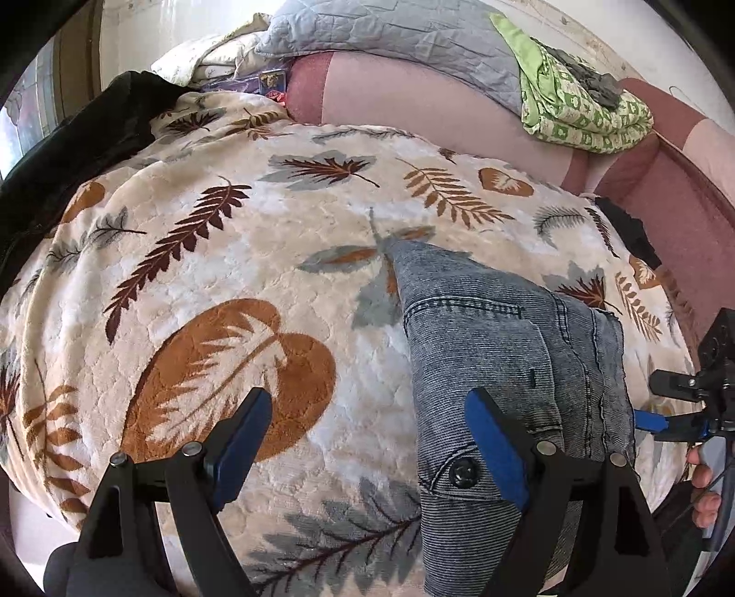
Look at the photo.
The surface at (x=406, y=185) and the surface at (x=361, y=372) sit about 28 centimetres from each other.
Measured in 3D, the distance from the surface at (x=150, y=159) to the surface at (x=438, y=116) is 57 centimetres.
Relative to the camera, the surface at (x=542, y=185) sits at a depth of 51 centimetres.
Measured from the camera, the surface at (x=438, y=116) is 49 centimetres away.
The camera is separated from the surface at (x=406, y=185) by 35 centimetres.
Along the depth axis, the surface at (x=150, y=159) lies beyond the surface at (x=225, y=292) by 11 centimetres.
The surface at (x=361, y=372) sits 18 centimetres from the camera.
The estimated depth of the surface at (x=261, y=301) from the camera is 20 centimetres.
